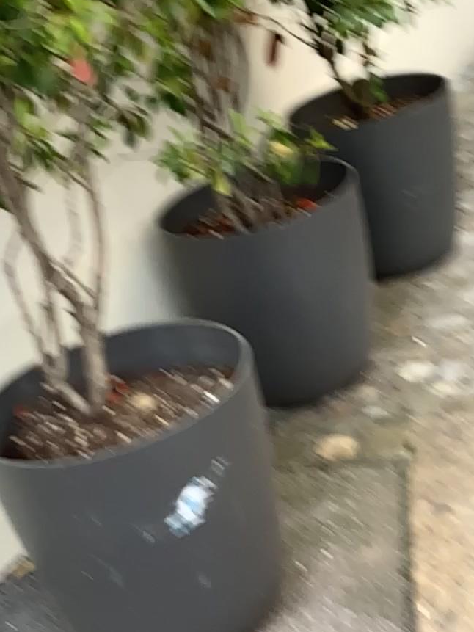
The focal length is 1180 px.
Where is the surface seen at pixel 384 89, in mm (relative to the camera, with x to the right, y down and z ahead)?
(448, -684, 3568)

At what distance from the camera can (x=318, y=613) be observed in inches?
91.4

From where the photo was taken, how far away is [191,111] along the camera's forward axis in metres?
2.75

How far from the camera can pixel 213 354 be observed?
93.1 inches

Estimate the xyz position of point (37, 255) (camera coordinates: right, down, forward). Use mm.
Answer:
(-373, -113, 2278)

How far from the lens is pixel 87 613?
220 cm

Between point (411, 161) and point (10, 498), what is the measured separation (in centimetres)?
194

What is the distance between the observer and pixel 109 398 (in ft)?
7.53

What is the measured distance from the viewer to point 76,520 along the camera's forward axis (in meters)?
2.06

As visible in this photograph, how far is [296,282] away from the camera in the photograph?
9.69ft

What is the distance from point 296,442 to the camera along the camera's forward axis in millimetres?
2915

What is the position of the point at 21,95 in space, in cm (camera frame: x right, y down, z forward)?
(-39, -40, 219)

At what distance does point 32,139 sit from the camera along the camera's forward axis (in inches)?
85.3
